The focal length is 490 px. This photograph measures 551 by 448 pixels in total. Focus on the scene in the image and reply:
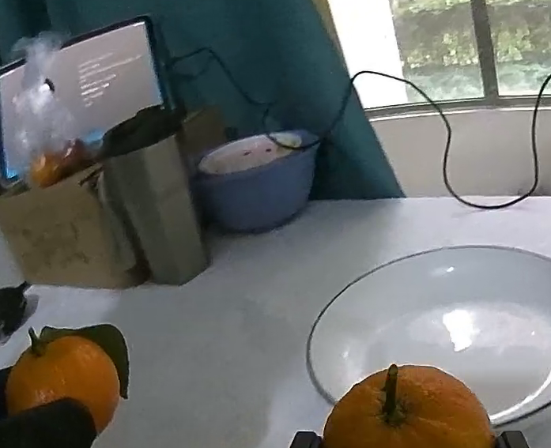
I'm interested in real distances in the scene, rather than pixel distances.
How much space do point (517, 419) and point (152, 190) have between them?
0.367 metres

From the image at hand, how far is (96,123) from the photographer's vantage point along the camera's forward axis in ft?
1.966

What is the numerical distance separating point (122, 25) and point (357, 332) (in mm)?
545

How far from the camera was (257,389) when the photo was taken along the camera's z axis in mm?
309

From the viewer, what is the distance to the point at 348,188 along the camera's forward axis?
55.9 centimetres

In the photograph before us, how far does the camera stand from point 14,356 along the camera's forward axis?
472mm

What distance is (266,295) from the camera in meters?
0.417

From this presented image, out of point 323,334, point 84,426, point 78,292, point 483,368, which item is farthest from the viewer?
point 78,292

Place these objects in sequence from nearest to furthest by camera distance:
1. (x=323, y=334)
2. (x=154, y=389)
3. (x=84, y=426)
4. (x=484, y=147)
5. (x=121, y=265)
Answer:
(x=84, y=426) → (x=323, y=334) → (x=154, y=389) → (x=121, y=265) → (x=484, y=147)

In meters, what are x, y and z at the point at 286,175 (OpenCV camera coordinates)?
(0.010, -0.051, 0.505)

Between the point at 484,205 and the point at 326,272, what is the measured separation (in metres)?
0.181

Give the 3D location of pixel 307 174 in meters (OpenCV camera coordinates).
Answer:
(0.034, -0.055, 0.534)

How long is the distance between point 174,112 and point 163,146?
4.4 centimetres

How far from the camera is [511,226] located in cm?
40.5

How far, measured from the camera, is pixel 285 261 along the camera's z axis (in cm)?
46.6

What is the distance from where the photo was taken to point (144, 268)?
1.676 ft

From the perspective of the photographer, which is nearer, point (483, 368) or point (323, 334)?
point (483, 368)

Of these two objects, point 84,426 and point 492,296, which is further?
point 492,296

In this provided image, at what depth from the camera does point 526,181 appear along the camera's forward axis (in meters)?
1.760

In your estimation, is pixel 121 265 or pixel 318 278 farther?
pixel 121 265

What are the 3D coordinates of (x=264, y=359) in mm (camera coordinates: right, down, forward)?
(-10, 94, 336)

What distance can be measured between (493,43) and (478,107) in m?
0.276

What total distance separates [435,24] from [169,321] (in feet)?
5.913
